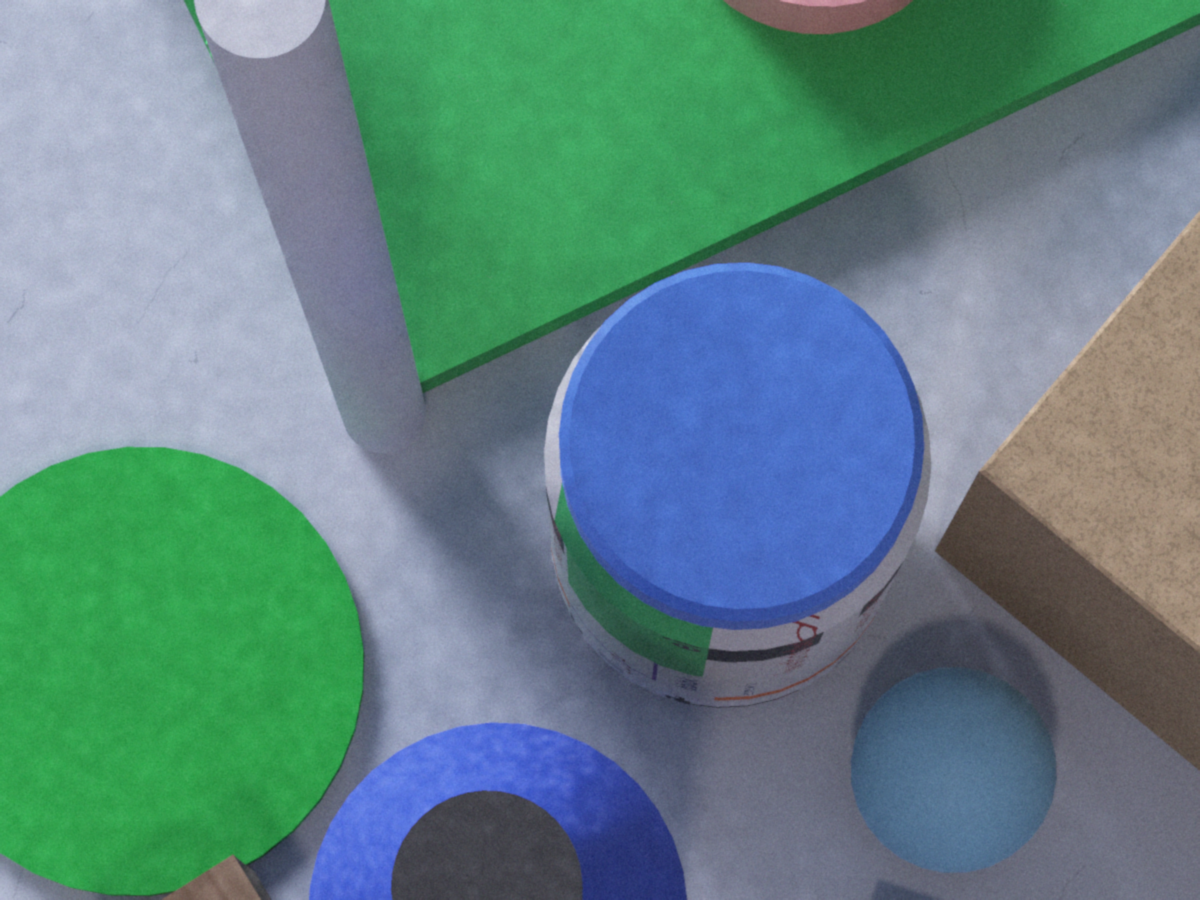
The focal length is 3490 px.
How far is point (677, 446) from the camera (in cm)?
64.8
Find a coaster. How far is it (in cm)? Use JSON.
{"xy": [165, 669], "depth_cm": 75.0}
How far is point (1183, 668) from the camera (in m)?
0.682
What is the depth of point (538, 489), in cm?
76.2
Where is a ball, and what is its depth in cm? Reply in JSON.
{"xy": [953, 769], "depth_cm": 70.7}
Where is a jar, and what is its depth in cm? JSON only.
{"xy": [733, 483], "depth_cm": 64.7}
